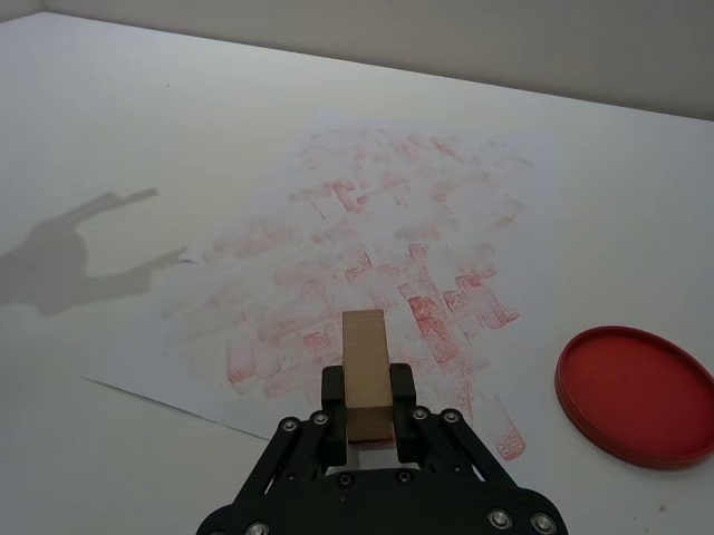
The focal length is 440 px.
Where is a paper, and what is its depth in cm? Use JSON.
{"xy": [415, 222], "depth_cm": 28.2}
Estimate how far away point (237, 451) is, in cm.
17.5
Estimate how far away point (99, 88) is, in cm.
45.2
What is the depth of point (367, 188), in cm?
31.1
